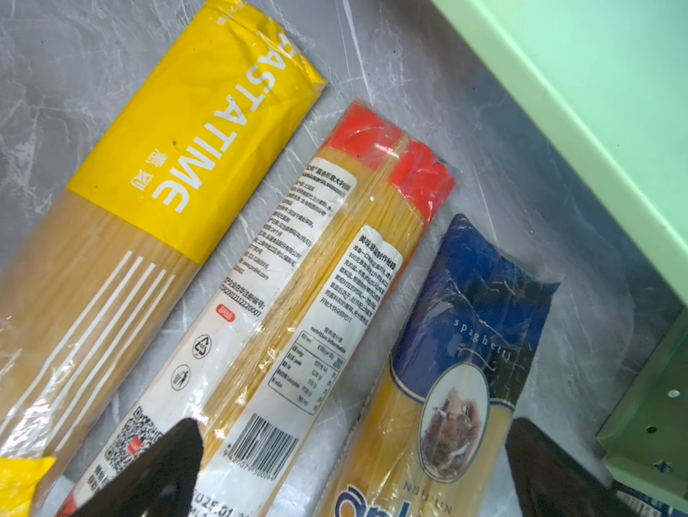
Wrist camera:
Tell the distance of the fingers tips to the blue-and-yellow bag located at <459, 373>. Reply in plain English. Around 8.9 centimeters to the blue-and-yellow bag located at <459, 373>.
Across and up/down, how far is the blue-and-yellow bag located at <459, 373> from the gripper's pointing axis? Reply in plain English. To line the gripper up with the blue-and-yellow bag located at <459, 373> in its own frame, it should move 5.6 centimeters right and 3.7 centimeters down.
